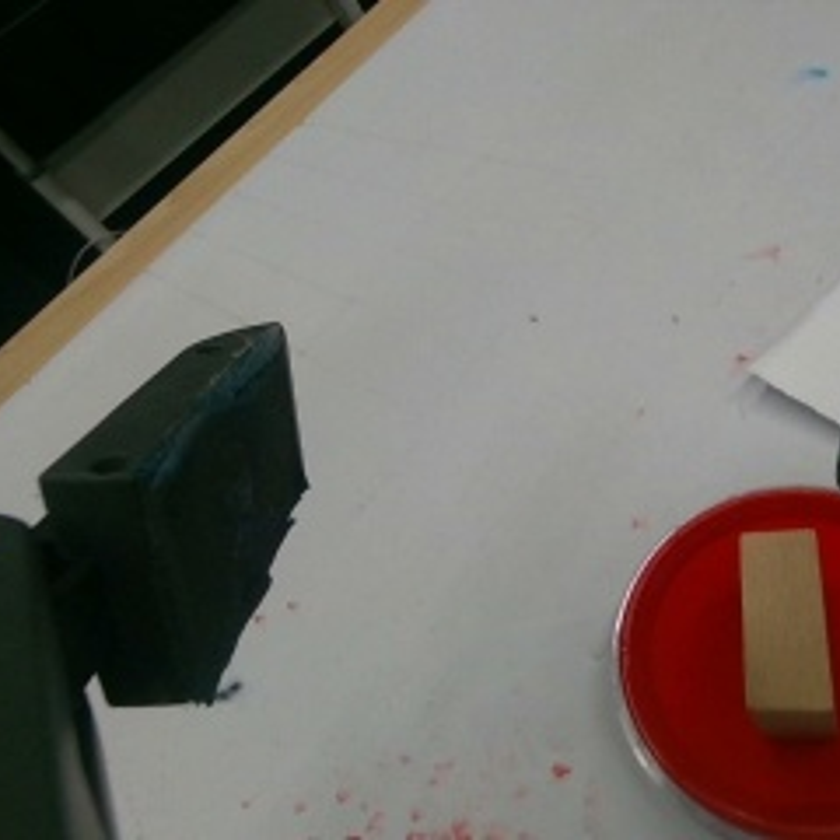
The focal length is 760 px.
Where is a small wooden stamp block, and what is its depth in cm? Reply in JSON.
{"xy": [789, 631], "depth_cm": 14.0}
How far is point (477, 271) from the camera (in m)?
0.292
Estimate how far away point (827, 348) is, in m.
0.212
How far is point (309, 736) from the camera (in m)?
0.203
